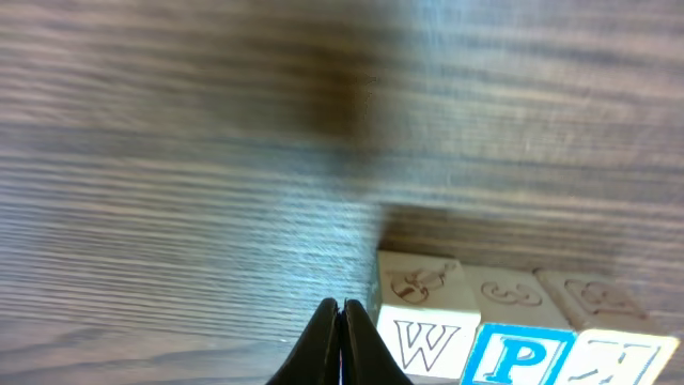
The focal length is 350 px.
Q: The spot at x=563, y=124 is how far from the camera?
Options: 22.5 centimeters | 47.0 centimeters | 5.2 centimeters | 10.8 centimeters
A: 10.8 centimeters
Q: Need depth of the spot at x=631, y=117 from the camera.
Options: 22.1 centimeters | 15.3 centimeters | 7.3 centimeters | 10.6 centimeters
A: 10.6 centimeters
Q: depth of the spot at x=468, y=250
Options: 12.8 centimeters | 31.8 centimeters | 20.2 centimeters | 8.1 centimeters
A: 12.8 centimeters
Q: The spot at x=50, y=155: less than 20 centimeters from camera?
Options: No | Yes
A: Yes
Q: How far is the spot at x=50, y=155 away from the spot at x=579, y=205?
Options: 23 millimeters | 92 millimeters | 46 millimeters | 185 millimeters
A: 185 millimeters
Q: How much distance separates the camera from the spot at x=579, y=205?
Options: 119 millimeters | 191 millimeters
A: 119 millimeters
